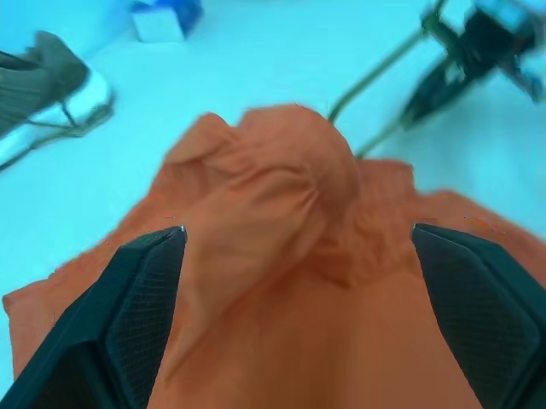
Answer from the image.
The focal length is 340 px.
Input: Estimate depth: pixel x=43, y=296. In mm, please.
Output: Its depth is about 272 millimetres.
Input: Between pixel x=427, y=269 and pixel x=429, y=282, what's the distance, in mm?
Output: Looks like 4 millimetres.
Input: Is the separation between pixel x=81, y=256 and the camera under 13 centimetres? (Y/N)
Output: N.
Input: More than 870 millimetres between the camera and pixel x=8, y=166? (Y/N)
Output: N.
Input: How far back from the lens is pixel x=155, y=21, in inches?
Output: It's about 23.8 inches away.
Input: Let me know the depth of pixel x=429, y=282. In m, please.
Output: That's 0.096 metres.
